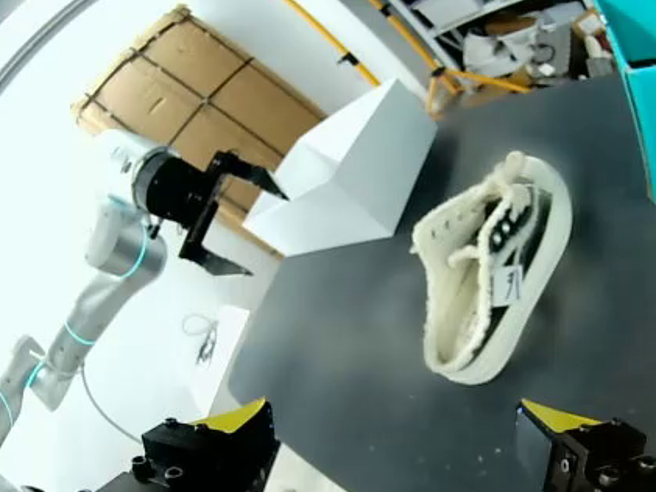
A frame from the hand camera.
Relative to the camera, the spot at pixel 638,309 sits at a depth of 179 millimetres.
In the depth comparison of the spot at pixel 404,49 and the spot at pixel 307,136, the closer one is the spot at pixel 307,136.
For the spot at pixel 287,427 versus the spot at pixel 409,352, closer to the camera is the spot at pixel 409,352.
The spot at pixel 409,352 lies at a distance from the spot at pixel 287,427 of about 243 millimetres.
The distance from the spot at pixel 307,136 to the spot at pixel 638,309 is 810 millimetres.
Of the spot at pixel 354,217 and the spot at pixel 155,73, the one in front from the camera's view is the spot at pixel 354,217.
